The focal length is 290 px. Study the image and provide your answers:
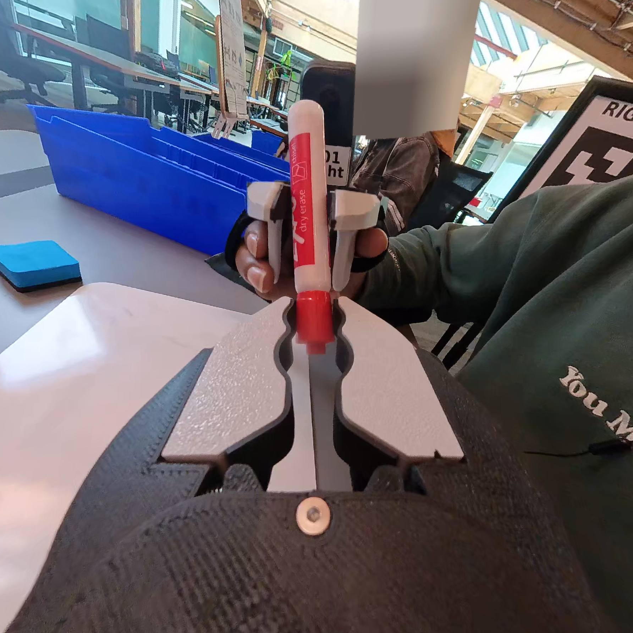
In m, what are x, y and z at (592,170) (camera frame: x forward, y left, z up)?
(0.552, -0.529, 0.279)

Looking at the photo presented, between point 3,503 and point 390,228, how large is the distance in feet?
3.20

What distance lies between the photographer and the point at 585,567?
187 mm

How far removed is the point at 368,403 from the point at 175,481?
4.7 cm

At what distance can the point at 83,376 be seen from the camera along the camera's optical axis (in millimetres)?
208

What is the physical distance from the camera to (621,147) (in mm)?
523

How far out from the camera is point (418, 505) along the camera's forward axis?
51 mm

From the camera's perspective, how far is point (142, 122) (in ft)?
1.64

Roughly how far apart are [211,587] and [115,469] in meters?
0.03

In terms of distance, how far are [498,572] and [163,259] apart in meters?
0.41

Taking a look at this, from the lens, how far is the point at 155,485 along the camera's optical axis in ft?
0.19

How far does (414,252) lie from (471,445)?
38.0 centimetres

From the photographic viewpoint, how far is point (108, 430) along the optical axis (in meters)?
0.18

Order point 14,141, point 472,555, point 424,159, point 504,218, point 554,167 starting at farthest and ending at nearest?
1. point 424,159
2. point 554,167
3. point 14,141
4. point 504,218
5. point 472,555

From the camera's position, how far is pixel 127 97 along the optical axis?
3063 millimetres

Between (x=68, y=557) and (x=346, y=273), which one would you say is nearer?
(x=68, y=557)

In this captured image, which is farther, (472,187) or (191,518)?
(472,187)

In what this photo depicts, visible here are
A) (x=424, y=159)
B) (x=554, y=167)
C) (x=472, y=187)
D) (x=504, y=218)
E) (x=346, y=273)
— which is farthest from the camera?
(x=472, y=187)

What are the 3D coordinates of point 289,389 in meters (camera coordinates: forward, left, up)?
(0.080, 0.008, -0.020)

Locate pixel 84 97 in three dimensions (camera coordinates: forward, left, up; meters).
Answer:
(2.466, 1.984, 1.876)

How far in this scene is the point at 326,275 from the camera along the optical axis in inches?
5.06

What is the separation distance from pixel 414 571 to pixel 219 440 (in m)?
0.04

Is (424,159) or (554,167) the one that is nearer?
(554,167)
